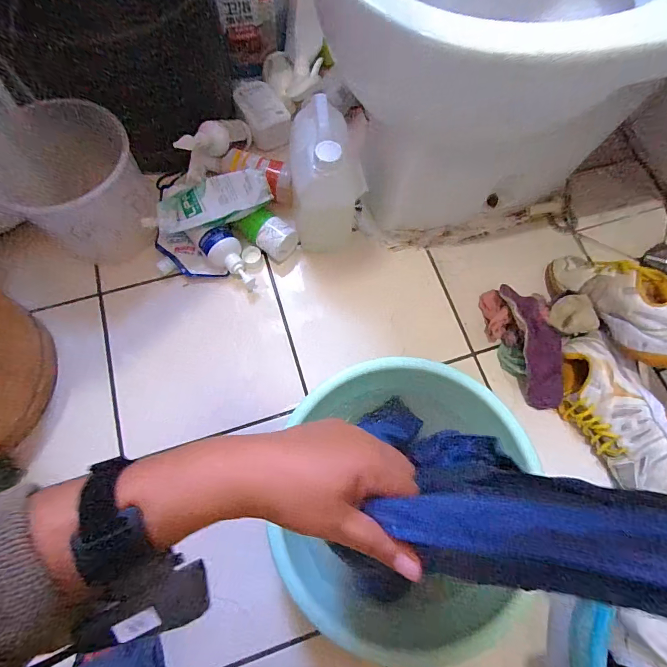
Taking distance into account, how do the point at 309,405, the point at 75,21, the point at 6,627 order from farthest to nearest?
the point at 75,21 > the point at 309,405 > the point at 6,627

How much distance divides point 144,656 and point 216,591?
11.2 cm

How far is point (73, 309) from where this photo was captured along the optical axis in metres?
0.648

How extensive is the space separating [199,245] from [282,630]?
0.641 metres

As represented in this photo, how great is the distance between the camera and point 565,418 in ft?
2.059

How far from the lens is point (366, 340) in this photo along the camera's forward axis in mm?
723

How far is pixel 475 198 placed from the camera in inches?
28.55

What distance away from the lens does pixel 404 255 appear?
0.735 metres

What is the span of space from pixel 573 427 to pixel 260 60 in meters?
0.960

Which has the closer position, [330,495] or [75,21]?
[330,495]

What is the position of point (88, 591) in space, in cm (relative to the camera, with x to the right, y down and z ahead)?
(-13.9, 14.6, 20.9)

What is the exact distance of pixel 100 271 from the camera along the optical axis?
2.264 ft

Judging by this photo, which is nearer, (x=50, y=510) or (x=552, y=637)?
(x=50, y=510)

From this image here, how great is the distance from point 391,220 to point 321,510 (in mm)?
608

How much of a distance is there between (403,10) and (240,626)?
2.655 ft

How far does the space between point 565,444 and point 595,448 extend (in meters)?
0.042

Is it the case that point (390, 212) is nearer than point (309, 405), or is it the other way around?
point (309, 405)

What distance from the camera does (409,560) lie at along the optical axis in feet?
0.739

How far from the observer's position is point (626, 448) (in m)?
0.561

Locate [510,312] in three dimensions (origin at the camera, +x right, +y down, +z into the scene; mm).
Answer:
(304, -36, 634)

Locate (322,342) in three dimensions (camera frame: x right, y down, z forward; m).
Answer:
(-0.022, 0.018, 0.717)

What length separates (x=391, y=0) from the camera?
0.348 metres

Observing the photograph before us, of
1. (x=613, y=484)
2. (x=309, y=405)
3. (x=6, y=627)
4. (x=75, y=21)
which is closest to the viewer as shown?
(x=6, y=627)
